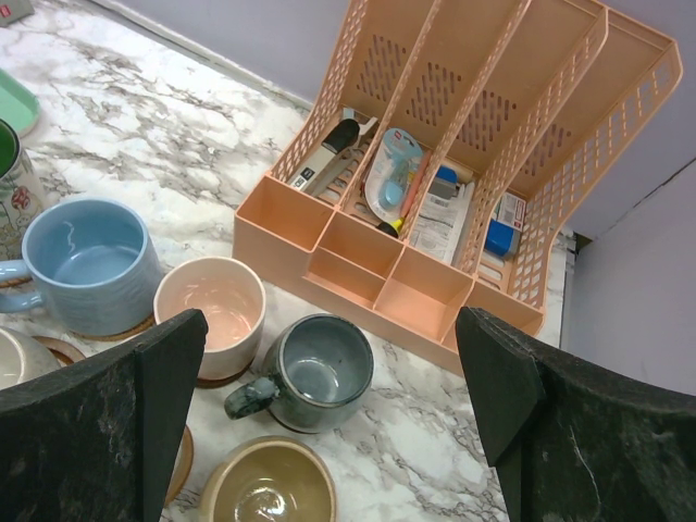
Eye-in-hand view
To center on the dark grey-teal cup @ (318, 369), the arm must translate left.
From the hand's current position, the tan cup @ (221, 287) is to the left.
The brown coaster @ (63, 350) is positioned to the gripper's left.
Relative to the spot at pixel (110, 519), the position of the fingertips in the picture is higher.
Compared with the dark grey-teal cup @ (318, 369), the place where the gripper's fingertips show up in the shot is higher.
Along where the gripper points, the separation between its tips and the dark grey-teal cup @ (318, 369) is 11.0 centimetres.
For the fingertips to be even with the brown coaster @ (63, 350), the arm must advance 10.2 centimetres.
